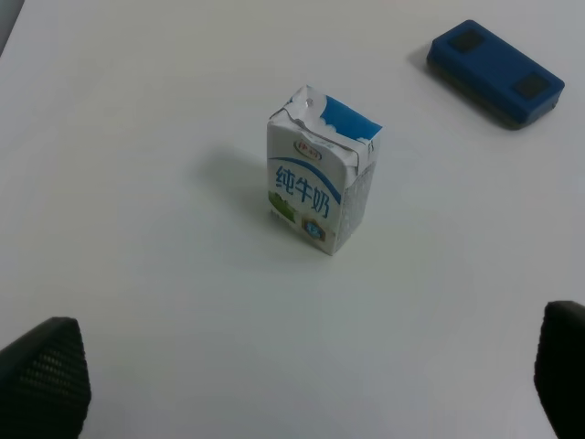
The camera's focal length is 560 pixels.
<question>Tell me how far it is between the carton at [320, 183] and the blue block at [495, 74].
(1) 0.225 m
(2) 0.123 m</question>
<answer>(1) 0.225 m</answer>
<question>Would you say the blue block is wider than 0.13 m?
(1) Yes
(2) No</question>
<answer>(2) No</answer>
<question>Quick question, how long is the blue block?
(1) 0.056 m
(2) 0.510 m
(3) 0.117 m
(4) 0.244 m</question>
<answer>(3) 0.117 m</answer>
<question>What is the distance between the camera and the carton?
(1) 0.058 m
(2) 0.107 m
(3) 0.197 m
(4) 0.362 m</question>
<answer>(4) 0.362 m</answer>
